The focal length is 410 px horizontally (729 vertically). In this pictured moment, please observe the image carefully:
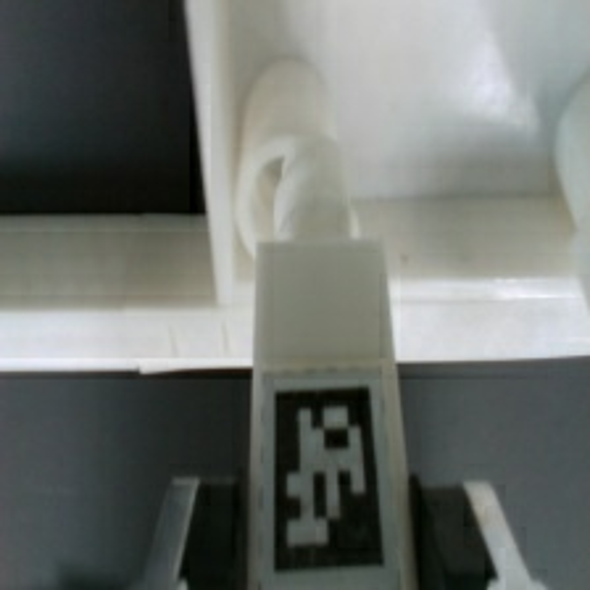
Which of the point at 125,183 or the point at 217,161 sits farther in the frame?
the point at 125,183

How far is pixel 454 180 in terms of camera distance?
0.529ft

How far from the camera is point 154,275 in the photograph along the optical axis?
0.159m

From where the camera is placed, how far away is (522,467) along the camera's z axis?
263mm

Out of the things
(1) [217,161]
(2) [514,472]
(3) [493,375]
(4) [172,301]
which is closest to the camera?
(1) [217,161]

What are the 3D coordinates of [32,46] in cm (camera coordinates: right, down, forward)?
(-8.9, -4.6, 14.0)

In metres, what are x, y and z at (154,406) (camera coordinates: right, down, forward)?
(-0.080, 0.036, 0.230)

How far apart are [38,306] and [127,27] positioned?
6.7 cm

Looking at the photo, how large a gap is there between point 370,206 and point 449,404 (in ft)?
0.347

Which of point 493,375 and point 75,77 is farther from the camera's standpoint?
point 493,375

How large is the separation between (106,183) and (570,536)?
332mm

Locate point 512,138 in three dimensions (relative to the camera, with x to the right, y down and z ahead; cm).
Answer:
(7.9, -3.2, 15.4)

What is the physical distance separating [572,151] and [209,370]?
0.168 m

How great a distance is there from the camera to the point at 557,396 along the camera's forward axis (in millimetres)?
231

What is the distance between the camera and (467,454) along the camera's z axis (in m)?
0.257

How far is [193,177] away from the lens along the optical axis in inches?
6.45

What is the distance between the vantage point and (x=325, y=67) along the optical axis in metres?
0.141

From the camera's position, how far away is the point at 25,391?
224 mm

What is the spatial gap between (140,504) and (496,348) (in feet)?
0.737

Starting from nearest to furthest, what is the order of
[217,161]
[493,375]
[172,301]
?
[217,161]
[172,301]
[493,375]

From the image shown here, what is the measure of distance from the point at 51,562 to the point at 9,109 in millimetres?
237

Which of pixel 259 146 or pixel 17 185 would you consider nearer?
pixel 259 146

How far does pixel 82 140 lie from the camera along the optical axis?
0.512ft
